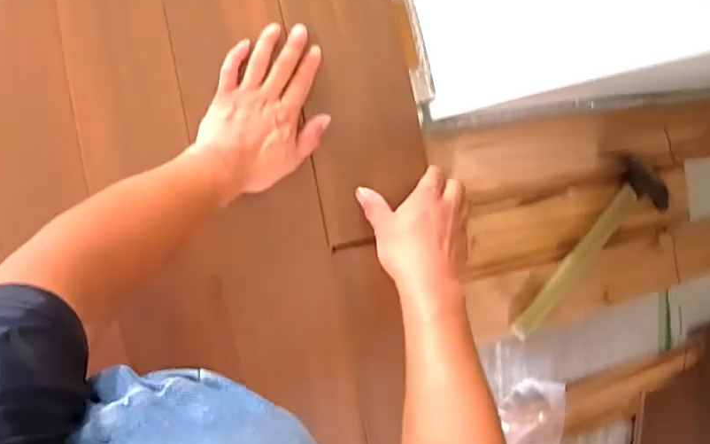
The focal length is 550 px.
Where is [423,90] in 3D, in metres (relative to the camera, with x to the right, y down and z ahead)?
(0.082, -0.154, 0.632)

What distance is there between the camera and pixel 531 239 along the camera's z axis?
66.5 centimetres

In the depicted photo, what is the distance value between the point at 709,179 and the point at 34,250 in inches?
34.02

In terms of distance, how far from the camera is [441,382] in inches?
17.14

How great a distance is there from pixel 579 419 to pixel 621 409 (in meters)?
0.08

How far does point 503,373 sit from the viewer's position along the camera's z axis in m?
0.69

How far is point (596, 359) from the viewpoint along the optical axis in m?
0.72

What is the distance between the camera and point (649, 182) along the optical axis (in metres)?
0.68

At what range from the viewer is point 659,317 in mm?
736

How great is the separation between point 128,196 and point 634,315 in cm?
68.6

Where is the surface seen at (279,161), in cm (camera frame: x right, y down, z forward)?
(-7.5, -6.1, 55.1)

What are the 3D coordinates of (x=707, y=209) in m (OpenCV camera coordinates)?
(0.545, -0.029, 0.719)

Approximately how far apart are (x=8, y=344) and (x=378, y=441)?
50.8 cm

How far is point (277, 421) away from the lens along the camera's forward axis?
257 mm

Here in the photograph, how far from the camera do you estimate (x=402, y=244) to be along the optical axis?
52.1 cm

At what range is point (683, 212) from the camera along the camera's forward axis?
2.336 ft
